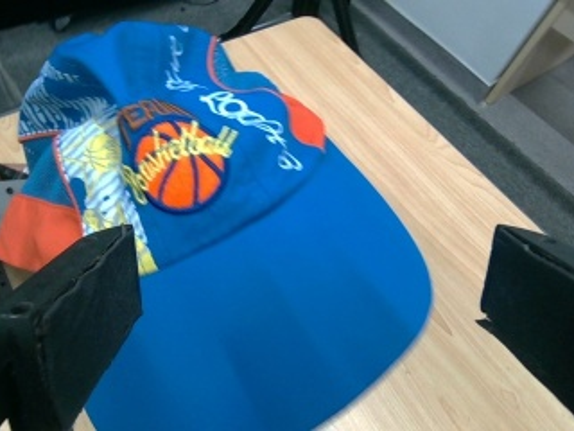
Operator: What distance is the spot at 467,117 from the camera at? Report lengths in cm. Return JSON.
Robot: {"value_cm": 143}
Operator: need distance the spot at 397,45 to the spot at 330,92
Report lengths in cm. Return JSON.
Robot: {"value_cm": 121}
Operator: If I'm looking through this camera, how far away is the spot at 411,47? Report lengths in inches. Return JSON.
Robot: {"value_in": 61}
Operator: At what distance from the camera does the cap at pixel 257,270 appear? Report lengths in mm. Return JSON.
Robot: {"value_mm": 138}
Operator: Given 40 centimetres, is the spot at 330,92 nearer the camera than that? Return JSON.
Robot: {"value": false}
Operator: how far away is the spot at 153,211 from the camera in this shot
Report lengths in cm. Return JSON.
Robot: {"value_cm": 14}
